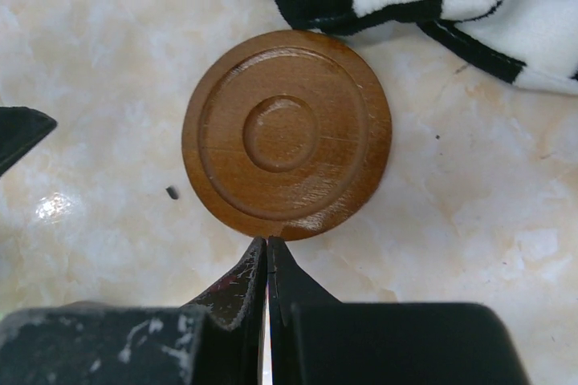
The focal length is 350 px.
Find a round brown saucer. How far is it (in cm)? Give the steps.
Location: (286, 135)
Opposite edges: (185, 121), (389, 147)
Apparent size = √((389 − 185)² + (147 − 121)²) = 206 px
Real size ≈ 10.8 cm
Depth = focal length × real size / apparent size = 350 × 10.8 / 206 = 18.3 cm
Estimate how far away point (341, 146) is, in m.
0.171
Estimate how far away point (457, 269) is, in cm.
16.4
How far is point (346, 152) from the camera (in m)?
0.170
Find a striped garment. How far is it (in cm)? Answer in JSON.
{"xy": [542, 43], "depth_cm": 14.0}
